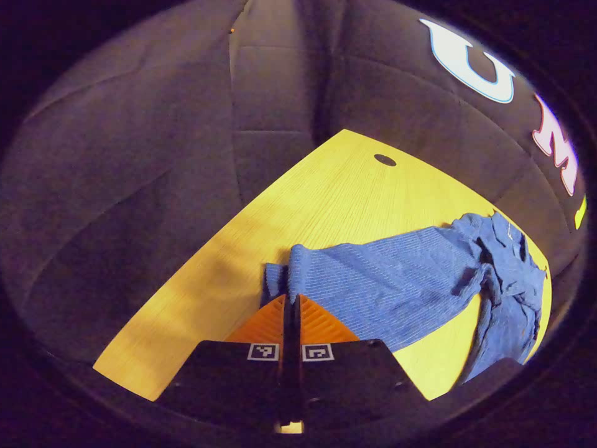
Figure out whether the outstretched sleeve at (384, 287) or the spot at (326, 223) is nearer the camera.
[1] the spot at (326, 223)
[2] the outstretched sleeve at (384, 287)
[2] the outstretched sleeve at (384, 287)
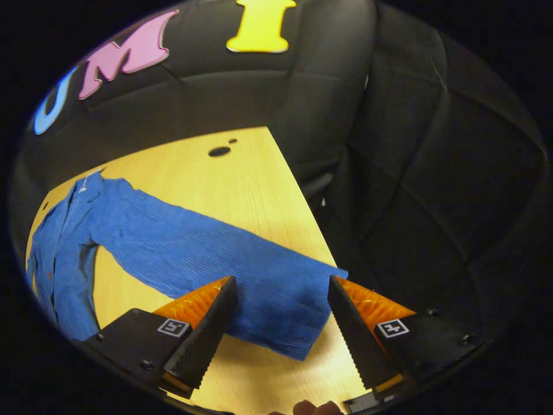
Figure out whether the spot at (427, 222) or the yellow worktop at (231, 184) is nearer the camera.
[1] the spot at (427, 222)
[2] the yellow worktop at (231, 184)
[2] the yellow worktop at (231, 184)
